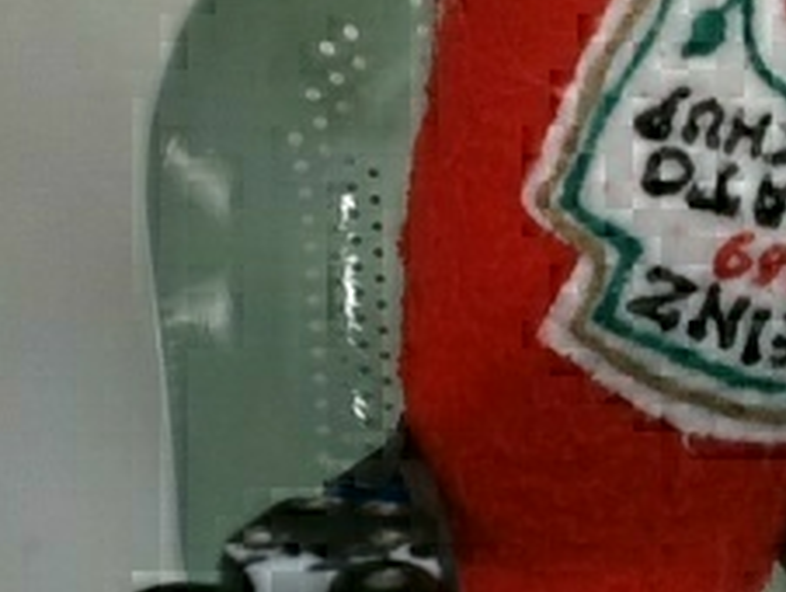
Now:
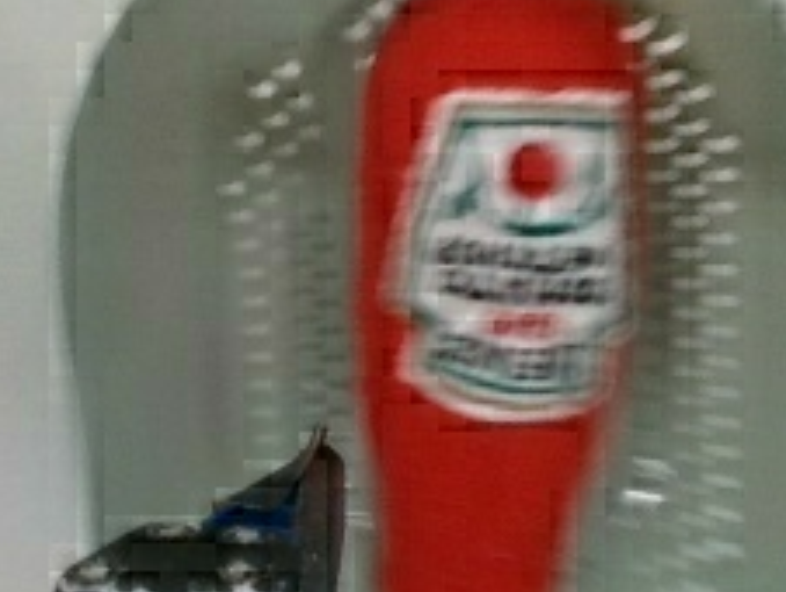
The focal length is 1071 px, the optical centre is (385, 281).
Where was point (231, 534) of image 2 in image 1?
on the gripper
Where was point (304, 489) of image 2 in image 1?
on the gripper
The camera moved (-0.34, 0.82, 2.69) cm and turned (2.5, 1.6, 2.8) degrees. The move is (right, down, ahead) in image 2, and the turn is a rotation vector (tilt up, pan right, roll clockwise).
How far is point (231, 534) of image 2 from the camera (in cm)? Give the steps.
Same point in image 1: it moves with the camera, so can't triangulate
Depth by eye: about 12.3 cm
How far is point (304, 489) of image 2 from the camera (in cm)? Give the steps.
Same point in image 1: it moves with the camera, so can't triangulate
Depth by eye: about 13.8 cm
